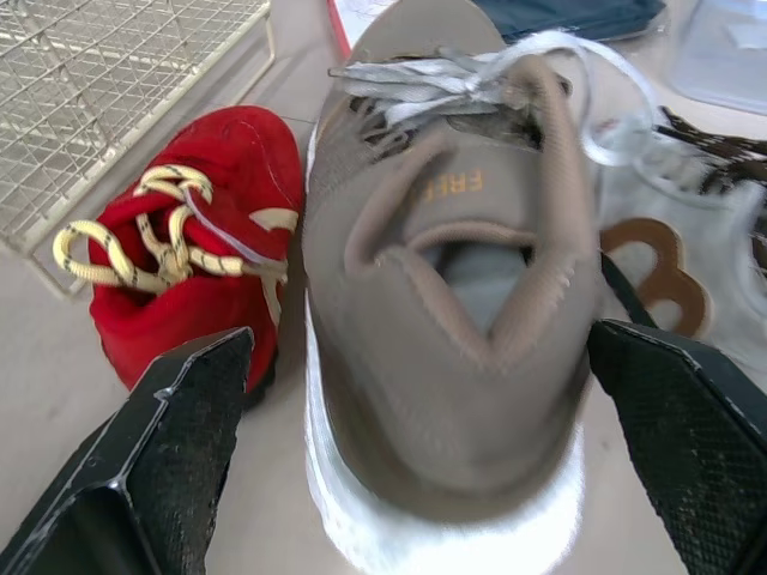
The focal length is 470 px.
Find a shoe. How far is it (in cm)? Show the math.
Pixel: (187, 250)
Opposite edges: (57, 236), (285, 256)
Span in pixels = sqrt((285 - 57)^2 + (256 - 236)^2) = 229 px
Physical span ≈ 7.2 cm
Depth = focal length * physical span / span in pixels = 470 * 7.2 / 229 = 14.8 cm
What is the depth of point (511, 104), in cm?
11.6
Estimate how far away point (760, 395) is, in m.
0.06
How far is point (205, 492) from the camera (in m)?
0.07
